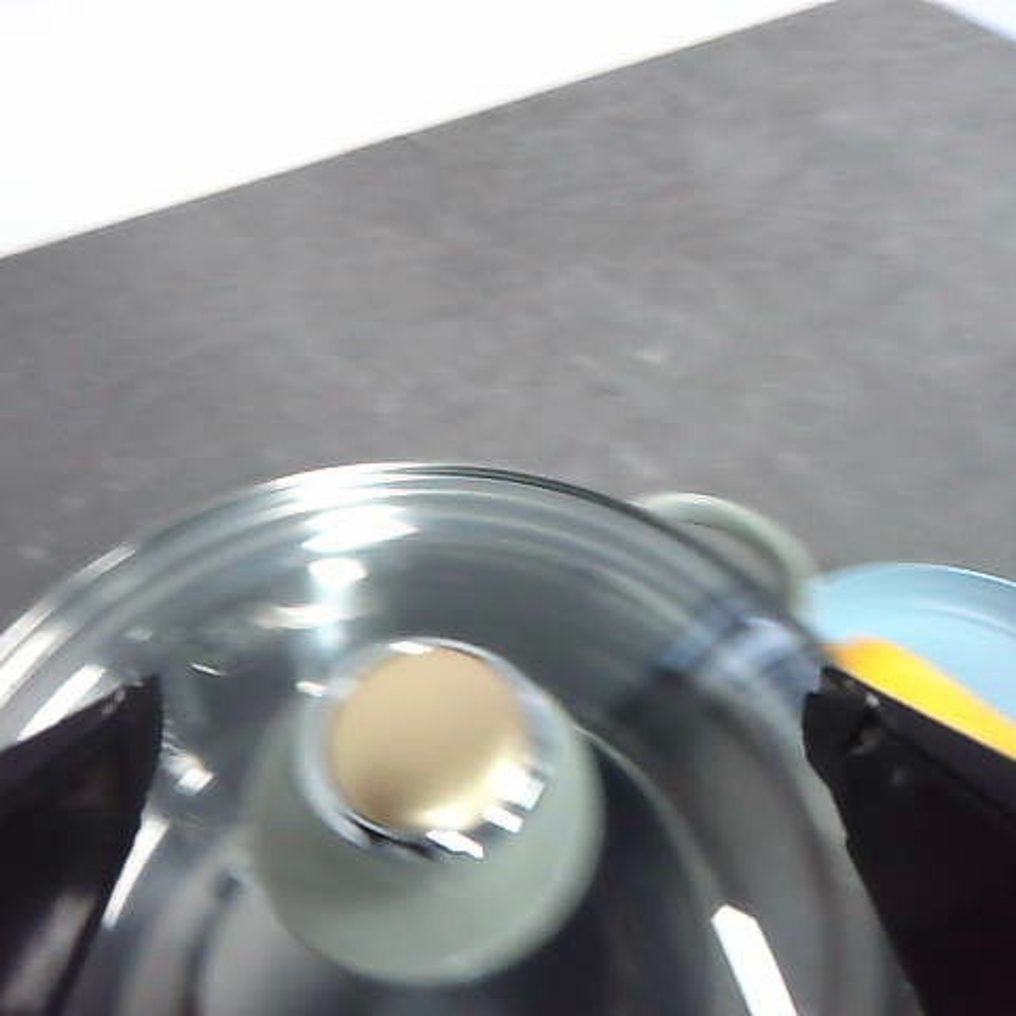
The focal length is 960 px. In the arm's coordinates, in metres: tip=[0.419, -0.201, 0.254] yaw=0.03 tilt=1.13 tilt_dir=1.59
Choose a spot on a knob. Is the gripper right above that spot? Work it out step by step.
Knob: pixel (428, 739)
Going straight down, the gripper lands at: (481, 887)
Gap right in the picture ~ -0.010 m
Gap up in the picture ~ 0.020 m
Picture right, in the arm's axes = (cos(yaw), sin(yaw)) = (cos(0.03), sin(0.03)) = (1.000, 0.030)
Picture up, in the arm's axes = (-sin(yaw), cos(yaw)) = (-0.030, 1.000)
Move = gap right * picture right + gap up * picture up = -0.010 * (1.000, 0.030) + 0.020 * (-0.030, 1.000) = (-0.011, 0.020) m
Target = tip + move = (0.419, -0.201) + (-0.011, 0.020) = (0.408, -0.181) m
Length of the move = sqrt((-0.011)**2 + 0.020**2) = 0.023 m
Lined up (within 0.02 m)? 0.023 >= 0.02, so no
